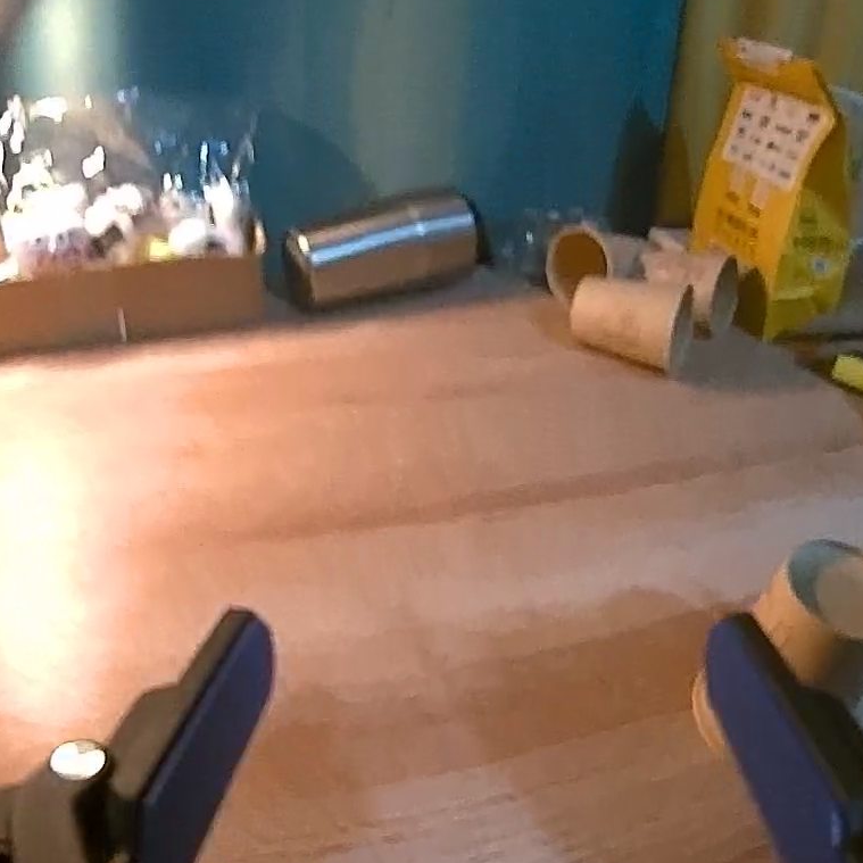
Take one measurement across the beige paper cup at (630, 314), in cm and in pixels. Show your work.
Real size ≈ 5.9 cm
Opposite edges: (627, 358), (634, 280)
Size in pixels = √((634 − 627)² + (358 − 280)²) = 78 px
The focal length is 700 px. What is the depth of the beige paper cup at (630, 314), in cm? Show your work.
Depth = focal length × real size ÷ size in pixels = 700 × 5.9 ÷ 78 = 52.9 cm
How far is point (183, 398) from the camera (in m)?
0.427
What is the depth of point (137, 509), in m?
0.338
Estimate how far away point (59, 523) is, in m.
0.318
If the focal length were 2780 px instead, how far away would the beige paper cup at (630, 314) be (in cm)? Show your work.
Depth = focal length × real size ÷ size in pixels = 2780 × 5.9 ÷ 78 = 210.3 cm
